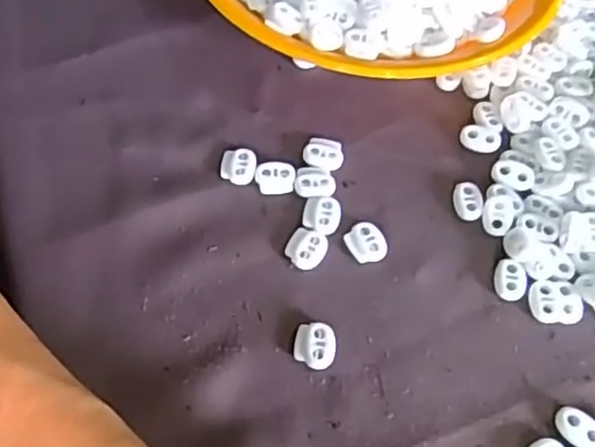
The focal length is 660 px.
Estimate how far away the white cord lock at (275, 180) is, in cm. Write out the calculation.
Opposite edges: (254, 178), (295, 178)
Actual size ≈ 2.3 cm
Apparent size = 295 - 254 = 41 px
Depth = focal length · actual size / apparent size = 660 · 2.3 / 41 = 37.0 cm
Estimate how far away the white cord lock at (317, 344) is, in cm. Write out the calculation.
Opposite edges: (314, 322), (314, 371)
Actual size ≈ 2.3 cm
Apparent size = 371 - 322 = 49 px
Depth = focal length · actual size / apparent size = 660 · 2.3 / 49 = 31.0 cm
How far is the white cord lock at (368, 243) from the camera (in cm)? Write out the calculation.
Opposite edges: (343, 242), (387, 242)
Actual size ≈ 2.3 cm
Apparent size = 387 - 343 = 44 px
Depth = focal length · actual size / apparent size = 660 · 2.3 / 44 = 34.5 cm
